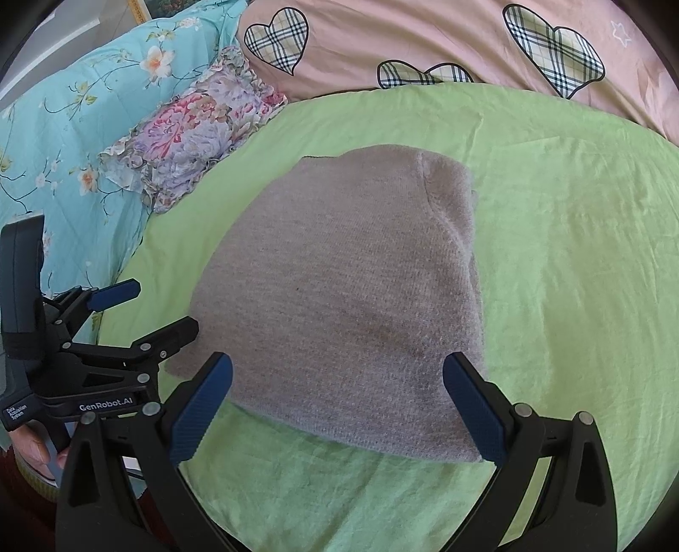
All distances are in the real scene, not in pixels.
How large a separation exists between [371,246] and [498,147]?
0.881 ft

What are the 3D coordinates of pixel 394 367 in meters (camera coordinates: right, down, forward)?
(0.030, 0.046, 0.129)

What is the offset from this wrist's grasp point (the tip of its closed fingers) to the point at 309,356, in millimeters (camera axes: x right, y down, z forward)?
(-17, 6, 11)

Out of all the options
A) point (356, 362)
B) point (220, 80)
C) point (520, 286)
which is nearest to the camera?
point (356, 362)

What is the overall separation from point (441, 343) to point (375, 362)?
0.118 ft

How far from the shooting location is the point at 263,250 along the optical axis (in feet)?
0.61

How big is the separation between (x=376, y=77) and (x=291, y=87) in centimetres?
21.9

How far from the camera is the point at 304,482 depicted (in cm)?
13.3

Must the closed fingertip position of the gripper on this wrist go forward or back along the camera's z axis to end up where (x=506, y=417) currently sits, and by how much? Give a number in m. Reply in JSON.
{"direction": "back", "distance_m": 0.068}

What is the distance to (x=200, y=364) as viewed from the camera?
0.523ft

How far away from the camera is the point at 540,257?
0.604 feet

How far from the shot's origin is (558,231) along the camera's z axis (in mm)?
191

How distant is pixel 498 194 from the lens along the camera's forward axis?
235mm

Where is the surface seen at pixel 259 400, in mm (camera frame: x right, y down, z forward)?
(-46, 71, 137)

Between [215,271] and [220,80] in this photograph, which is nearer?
[215,271]

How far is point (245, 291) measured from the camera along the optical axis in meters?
0.17

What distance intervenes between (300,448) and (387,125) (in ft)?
1.40

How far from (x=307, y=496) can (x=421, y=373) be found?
112 mm

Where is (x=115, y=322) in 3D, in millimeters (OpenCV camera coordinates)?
(-357, 68, 303)

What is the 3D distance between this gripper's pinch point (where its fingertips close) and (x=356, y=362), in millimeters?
13

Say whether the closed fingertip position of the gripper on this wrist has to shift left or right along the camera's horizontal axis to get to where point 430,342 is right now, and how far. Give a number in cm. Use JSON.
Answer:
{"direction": "right", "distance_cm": 4.7}

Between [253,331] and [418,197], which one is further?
[418,197]

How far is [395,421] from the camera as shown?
11.7cm

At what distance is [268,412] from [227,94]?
2.184ft

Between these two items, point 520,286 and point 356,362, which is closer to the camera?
point 356,362

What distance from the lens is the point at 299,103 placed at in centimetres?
51.8

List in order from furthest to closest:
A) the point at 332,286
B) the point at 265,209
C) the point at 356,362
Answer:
the point at 265,209 > the point at 332,286 > the point at 356,362
